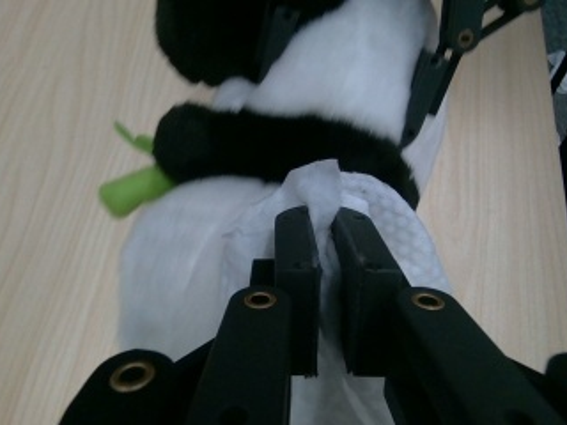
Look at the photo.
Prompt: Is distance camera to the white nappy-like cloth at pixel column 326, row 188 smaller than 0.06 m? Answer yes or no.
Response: no

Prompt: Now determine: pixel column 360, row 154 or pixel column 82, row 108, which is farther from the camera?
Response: pixel column 82, row 108

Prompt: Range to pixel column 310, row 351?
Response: 0.075 m

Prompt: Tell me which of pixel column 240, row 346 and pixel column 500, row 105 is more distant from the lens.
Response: pixel column 500, row 105

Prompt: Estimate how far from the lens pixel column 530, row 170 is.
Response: 0.250 m

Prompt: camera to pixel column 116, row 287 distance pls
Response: 0.239 m

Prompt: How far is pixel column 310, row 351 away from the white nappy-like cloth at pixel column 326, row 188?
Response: 0.040 m

